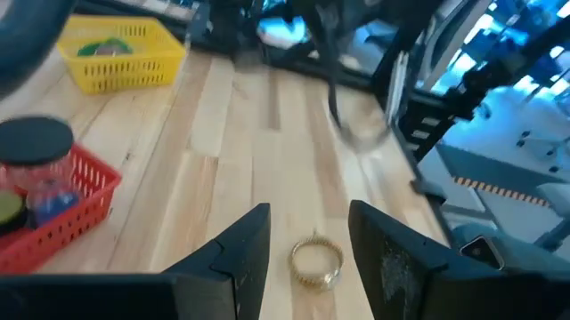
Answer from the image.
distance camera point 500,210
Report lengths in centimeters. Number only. 200.4
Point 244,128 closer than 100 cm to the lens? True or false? true
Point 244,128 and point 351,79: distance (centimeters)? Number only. 32.8
